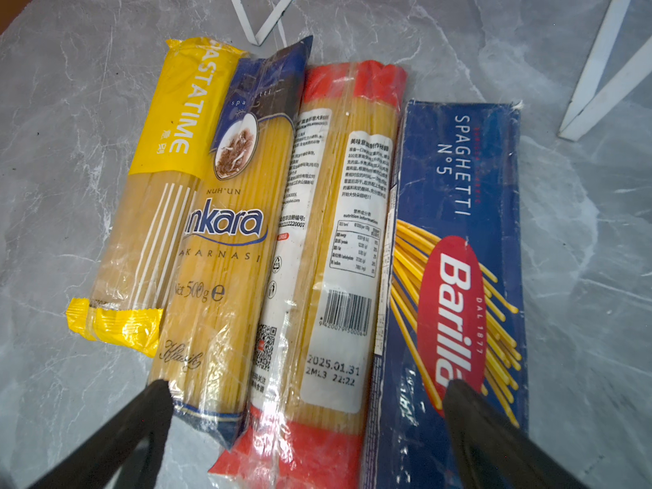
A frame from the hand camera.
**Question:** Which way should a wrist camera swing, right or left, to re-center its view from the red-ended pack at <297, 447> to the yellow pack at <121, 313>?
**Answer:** Left.

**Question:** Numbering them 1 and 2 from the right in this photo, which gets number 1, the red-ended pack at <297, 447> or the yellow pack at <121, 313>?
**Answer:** The red-ended pack.

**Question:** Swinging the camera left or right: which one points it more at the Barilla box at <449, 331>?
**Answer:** Right.

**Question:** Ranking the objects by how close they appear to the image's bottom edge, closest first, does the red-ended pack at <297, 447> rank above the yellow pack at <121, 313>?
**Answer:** Yes.

